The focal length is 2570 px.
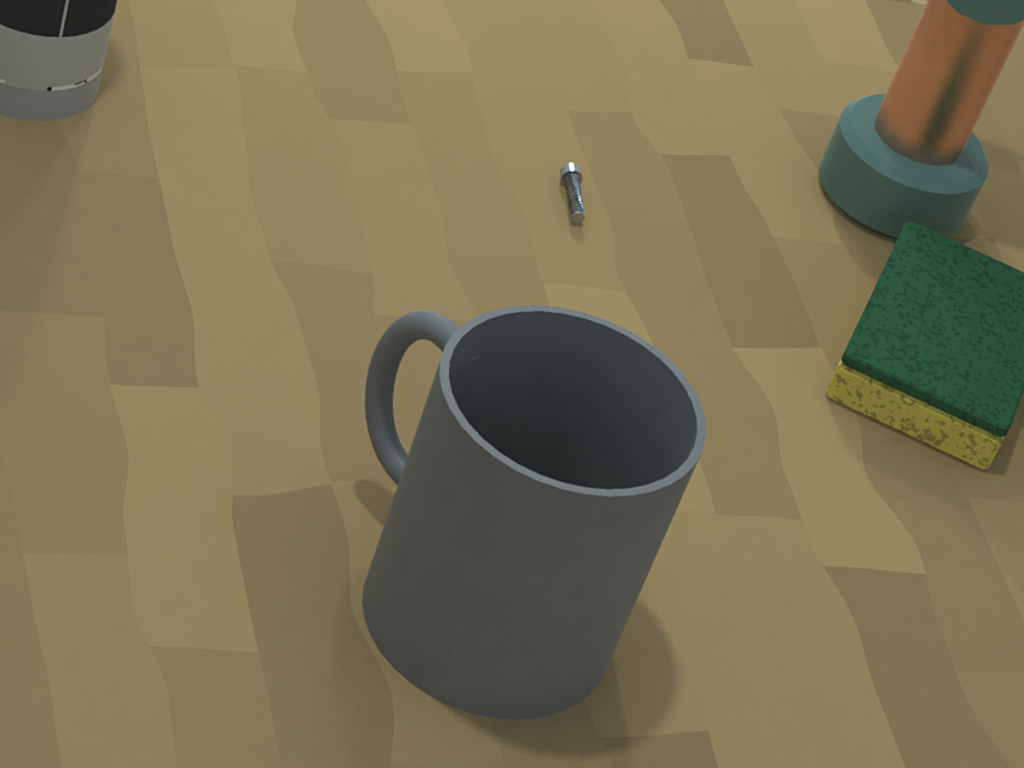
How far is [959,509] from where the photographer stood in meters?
1.01

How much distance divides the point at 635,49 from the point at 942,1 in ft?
0.55

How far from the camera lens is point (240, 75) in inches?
42.99

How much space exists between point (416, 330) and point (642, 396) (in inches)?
3.11

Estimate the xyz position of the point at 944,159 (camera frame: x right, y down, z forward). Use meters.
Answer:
(0.189, -0.098, 1.122)

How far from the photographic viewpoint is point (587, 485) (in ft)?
2.94

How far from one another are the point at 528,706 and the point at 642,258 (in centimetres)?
27.3

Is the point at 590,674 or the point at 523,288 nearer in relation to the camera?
the point at 590,674

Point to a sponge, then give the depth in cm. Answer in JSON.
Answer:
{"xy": [939, 347], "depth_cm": 104.0}

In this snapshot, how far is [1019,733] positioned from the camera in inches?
36.28

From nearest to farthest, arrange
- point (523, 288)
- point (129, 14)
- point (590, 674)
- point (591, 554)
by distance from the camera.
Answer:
point (591, 554)
point (590, 674)
point (523, 288)
point (129, 14)

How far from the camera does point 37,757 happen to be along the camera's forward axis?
2.604 ft

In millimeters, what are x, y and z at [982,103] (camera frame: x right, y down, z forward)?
(203, -121, 1110)

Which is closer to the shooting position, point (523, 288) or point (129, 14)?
point (523, 288)

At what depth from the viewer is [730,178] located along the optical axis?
44.70 inches

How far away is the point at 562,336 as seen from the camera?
86.1cm

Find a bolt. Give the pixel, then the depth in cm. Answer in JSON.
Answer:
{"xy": [573, 190], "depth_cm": 108.3}

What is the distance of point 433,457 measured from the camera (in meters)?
0.82

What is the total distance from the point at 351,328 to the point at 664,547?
0.15 metres
